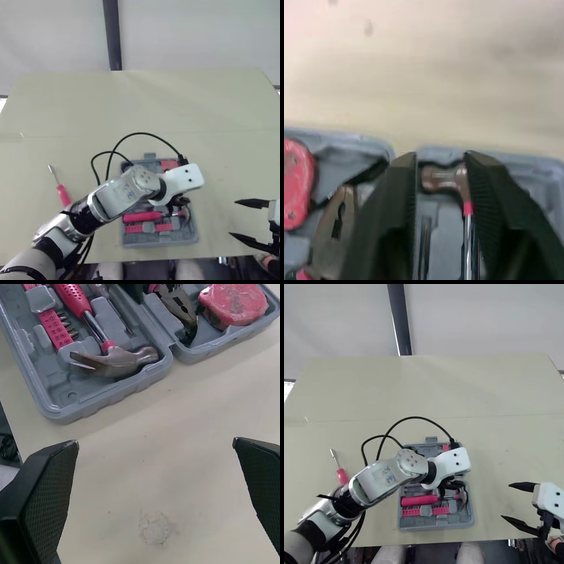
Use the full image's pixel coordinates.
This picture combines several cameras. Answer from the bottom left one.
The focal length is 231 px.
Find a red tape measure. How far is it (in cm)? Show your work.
Location: (233, 298)
Endpoints: (199, 307), (267, 307)
Apparent size = 267 − 199 = 68 px
True size ≈ 6.3 cm
Distance from the camera = focal length × true size / apparent size = 231 × 6.3 / 68 = 21.4 cm
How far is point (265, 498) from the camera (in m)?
0.078
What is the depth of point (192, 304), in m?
0.224
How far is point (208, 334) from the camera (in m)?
0.227
